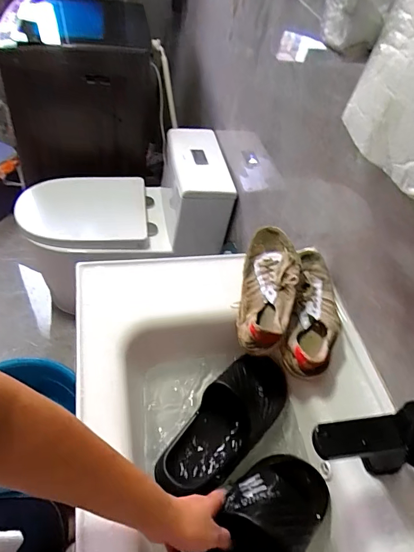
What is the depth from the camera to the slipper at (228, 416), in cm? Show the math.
Opposite edges: (274, 361), (168, 493)
Real span across the line of sight ≈ 25.7 cm
Span in pixels = √((274 − 168)² + (493 − 361)²) = 169 px
Focal length ≈ 380 px
Depth = focal length × real span ÷ span in pixels = 380 × 25.7 ÷ 169 = 57.8 cm
